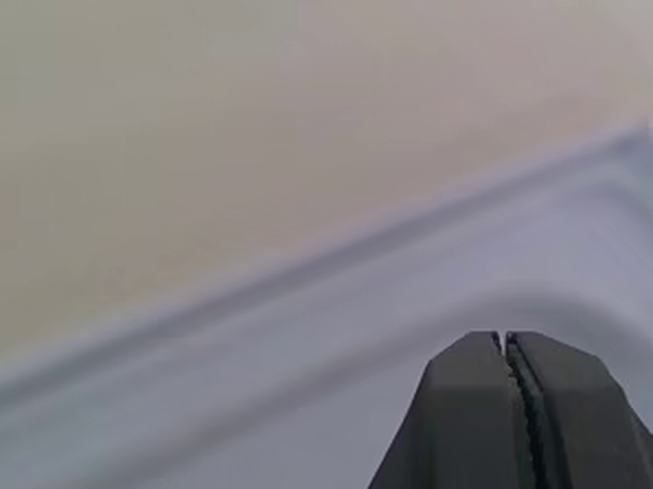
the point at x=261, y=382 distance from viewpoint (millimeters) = 148
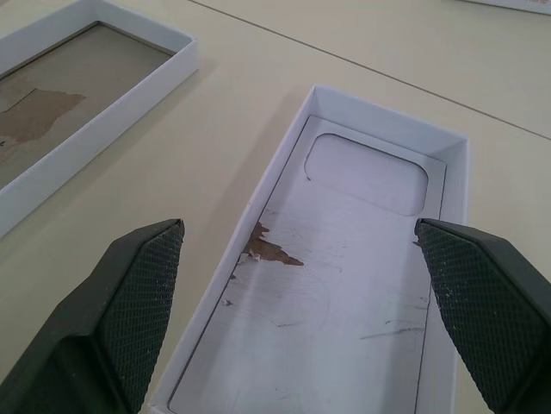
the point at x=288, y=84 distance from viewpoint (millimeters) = 244
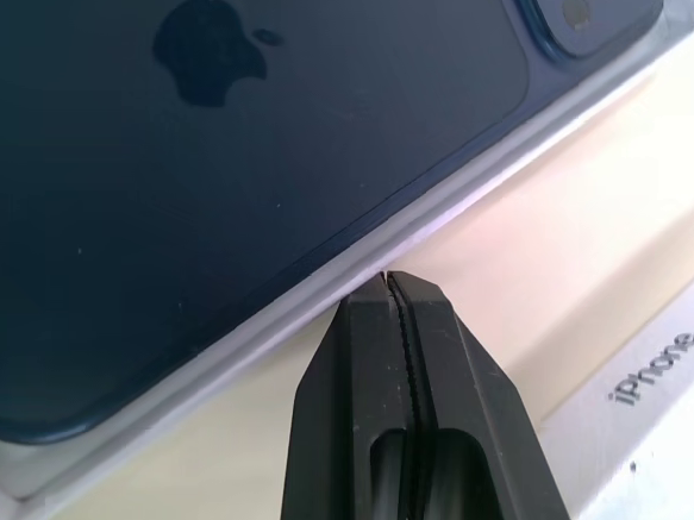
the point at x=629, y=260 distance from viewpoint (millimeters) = 131
